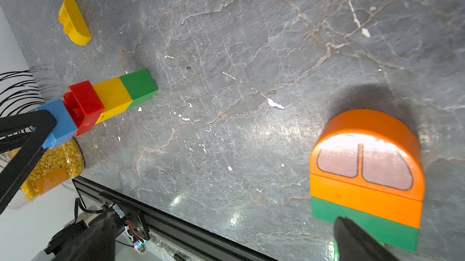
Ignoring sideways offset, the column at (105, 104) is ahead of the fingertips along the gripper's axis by 14.6 centimetres.
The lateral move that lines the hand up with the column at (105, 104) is 12.7 centimetres to the left.
